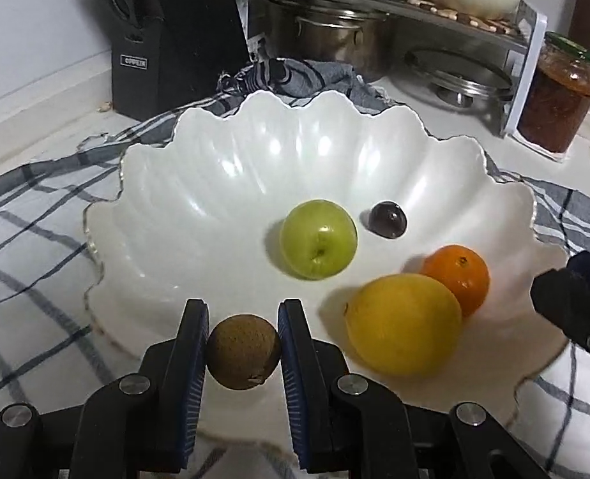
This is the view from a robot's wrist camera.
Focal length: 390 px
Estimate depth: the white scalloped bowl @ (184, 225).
about 262 millimeters
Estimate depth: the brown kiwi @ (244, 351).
about 105 millimeters
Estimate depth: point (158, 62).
about 340 millimeters
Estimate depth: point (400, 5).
about 404 millimeters
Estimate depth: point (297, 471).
about 174 millimeters
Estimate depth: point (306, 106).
about 313 millimeters
